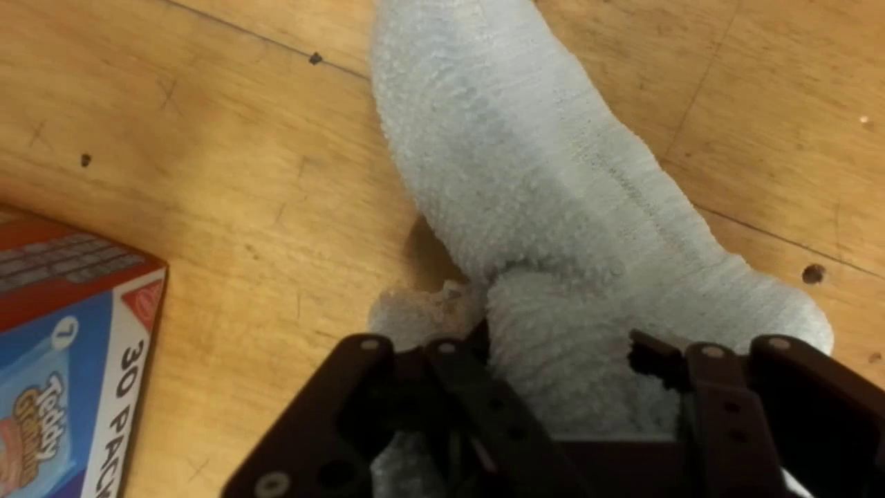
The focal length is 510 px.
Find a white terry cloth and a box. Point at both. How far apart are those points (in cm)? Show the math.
White terry cloth: at (570, 227), depth ~ 14.9 cm
Box: at (81, 284), depth ~ 19.0 cm
Offset in the image plane ~ 17.4 cm
Depth offset = 19.0 - 14.9 = 4.1 cm
Total distance = sqrt(offset in the image plane**2 + depth offset**2) = sqrt(17.4**2 + 4.1**2) = 17.9 cm
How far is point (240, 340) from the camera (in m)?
0.24
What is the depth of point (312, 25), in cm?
20.8
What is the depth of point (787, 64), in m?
0.20
